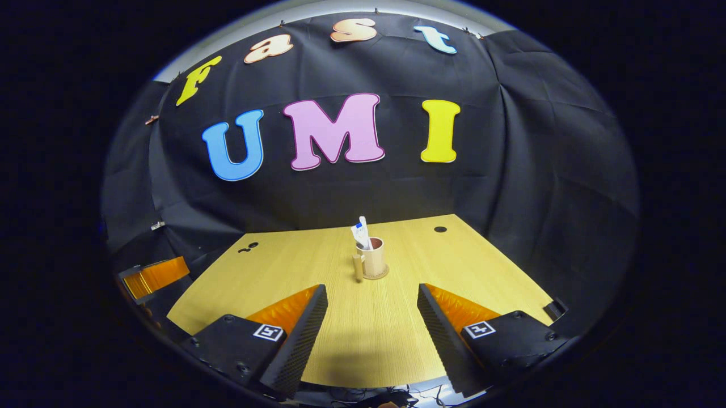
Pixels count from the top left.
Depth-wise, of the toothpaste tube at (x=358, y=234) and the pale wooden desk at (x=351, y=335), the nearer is the pale wooden desk.
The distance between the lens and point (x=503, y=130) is 60.7 cm.
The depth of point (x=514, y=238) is 63.5 cm.
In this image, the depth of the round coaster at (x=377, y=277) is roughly 48.3 cm.
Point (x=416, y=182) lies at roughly 73.7 cm from the camera.
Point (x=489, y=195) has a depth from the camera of 72.6 cm.
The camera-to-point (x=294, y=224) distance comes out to 81.5 cm.
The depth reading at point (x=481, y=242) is 55.2 cm.
